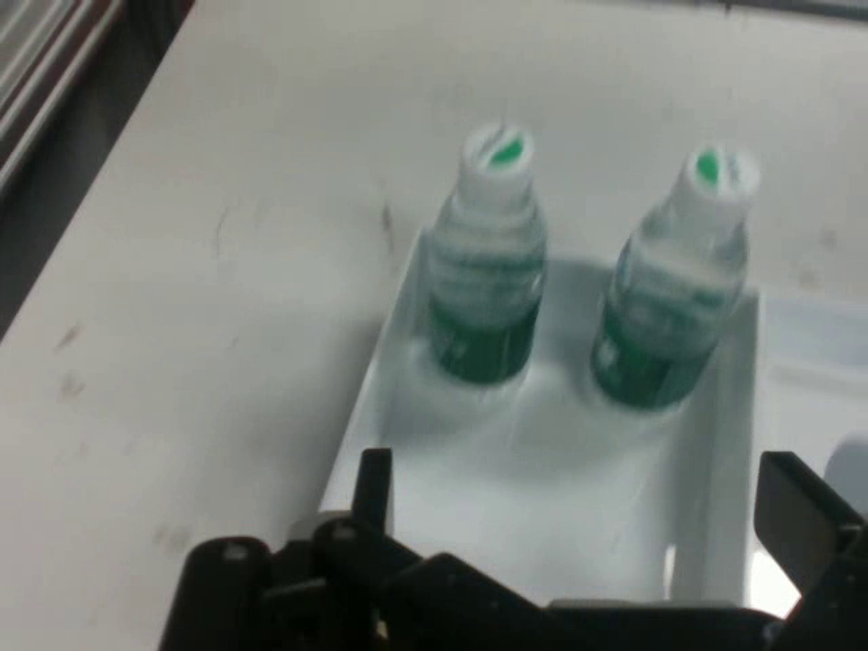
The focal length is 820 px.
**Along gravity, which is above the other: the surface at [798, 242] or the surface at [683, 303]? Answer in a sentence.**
It's the surface at [683, 303].

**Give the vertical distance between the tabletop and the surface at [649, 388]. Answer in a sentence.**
It's 49 mm up.

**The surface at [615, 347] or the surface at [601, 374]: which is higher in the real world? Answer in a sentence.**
The surface at [615, 347] is higher.

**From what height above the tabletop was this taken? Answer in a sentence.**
It's 435 mm up.

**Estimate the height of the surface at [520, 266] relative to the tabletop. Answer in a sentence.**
It's 130 mm up.

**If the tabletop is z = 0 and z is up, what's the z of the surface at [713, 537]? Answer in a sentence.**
It's 17 mm up.

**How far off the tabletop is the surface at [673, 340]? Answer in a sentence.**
Its height is 94 mm.

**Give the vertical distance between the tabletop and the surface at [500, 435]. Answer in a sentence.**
Its height is 0 mm.

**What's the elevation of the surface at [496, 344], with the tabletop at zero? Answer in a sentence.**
It's 76 mm up.

